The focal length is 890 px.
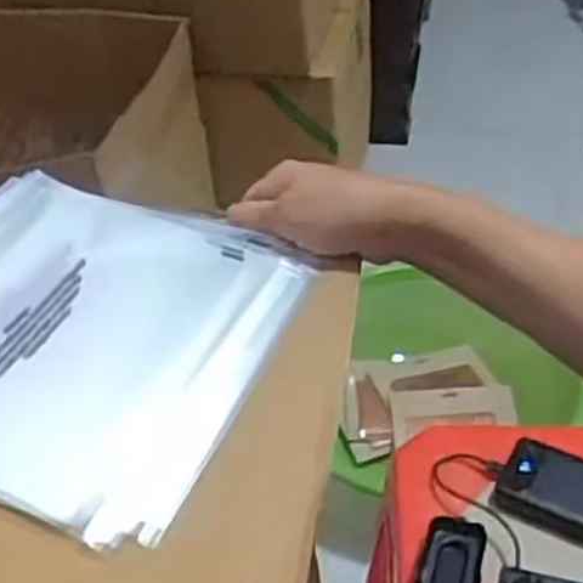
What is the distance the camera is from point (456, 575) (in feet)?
2.538

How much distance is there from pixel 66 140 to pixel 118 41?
0.233 m

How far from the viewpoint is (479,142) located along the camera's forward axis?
232.8cm

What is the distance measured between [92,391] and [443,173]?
1.951 meters

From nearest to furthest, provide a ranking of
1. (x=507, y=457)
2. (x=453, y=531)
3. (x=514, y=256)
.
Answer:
(x=514, y=256)
(x=453, y=531)
(x=507, y=457)

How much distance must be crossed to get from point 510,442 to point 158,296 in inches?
19.56

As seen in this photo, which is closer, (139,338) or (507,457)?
(139,338)

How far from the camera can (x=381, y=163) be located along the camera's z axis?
2.231 m

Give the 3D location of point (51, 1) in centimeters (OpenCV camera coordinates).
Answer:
(-41.9, -50.5, 153.0)

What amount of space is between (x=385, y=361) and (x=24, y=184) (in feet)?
3.397

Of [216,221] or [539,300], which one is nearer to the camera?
[539,300]

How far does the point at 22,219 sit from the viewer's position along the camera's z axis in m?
0.567

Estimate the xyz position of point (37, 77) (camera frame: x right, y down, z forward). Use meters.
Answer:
(-0.431, -0.363, 1.483)

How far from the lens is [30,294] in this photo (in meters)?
0.529

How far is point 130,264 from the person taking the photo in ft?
1.800

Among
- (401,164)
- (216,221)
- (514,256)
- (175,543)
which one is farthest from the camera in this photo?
(401,164)

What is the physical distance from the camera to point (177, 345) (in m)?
0.505

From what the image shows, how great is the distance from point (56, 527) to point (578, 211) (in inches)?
88.50

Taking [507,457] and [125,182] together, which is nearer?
[507,457]

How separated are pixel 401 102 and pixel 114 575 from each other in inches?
72.96

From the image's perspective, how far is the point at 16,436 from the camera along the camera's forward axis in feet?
1.517

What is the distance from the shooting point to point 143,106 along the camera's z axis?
139.0 centimetres

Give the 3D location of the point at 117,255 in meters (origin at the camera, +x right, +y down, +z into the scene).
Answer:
(-0.110, -0.022, 0.554)
